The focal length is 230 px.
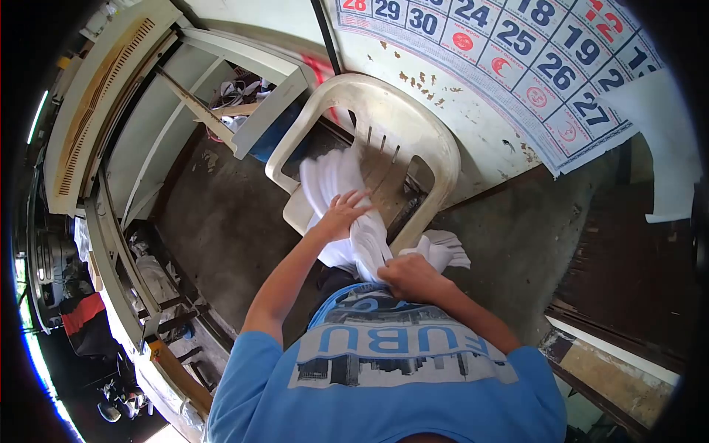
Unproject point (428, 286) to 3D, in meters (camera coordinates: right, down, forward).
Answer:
(0.107, 0.083, 0.342)

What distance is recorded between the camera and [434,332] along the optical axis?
24.6cm

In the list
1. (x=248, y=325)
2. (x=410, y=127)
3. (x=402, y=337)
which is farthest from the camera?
(x=410, y=127)

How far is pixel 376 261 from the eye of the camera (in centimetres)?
44.2

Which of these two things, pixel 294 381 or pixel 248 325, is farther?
pixel 248 325

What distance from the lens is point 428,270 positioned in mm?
363

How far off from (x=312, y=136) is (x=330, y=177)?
0.83m

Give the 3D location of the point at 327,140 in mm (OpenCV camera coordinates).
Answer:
(-207, -582, 1318)

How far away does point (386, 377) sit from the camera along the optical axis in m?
0.19

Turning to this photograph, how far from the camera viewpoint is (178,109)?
605 mm

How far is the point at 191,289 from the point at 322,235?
1608 millimetres

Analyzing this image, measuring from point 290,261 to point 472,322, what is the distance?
336mm

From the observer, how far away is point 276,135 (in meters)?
0.94

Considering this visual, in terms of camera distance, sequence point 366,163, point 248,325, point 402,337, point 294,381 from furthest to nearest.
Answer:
1. point 366,163
2. point 248,325
3. point 402,337
4. point 294,381

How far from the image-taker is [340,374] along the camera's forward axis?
192 millimetres

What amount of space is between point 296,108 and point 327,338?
0.97m

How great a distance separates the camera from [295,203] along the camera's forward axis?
89.5 centimetres

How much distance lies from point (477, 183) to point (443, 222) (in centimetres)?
60.7

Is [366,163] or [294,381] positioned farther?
[366,163]

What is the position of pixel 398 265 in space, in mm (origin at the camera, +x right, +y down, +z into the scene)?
(63, 51, 368)

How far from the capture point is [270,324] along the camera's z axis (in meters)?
0.32

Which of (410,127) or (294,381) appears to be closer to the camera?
(294,381)

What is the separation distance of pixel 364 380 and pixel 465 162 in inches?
25.62
